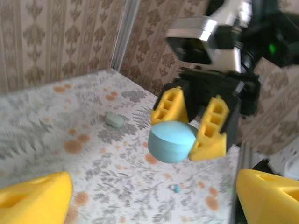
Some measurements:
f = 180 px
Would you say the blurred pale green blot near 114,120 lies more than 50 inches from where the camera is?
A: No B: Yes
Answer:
A
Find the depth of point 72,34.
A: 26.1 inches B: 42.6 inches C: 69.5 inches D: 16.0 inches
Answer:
A
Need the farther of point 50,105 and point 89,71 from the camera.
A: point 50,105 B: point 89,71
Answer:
B
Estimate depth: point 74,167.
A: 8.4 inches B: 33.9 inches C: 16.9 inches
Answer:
C
